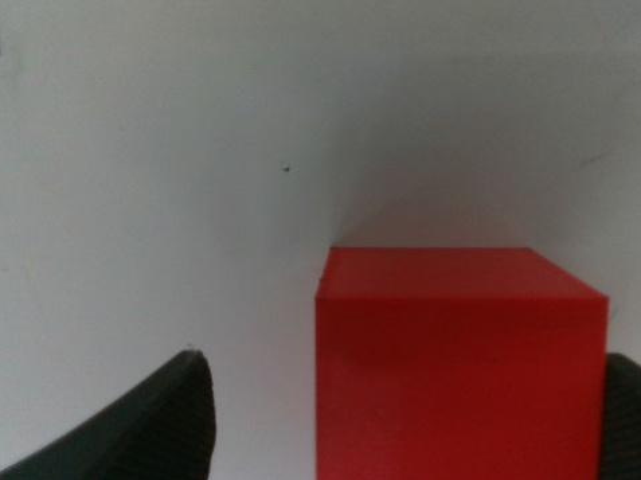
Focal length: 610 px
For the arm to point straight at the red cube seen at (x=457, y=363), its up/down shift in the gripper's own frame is 12 millimetres up.
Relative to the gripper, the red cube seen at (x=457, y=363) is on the right.
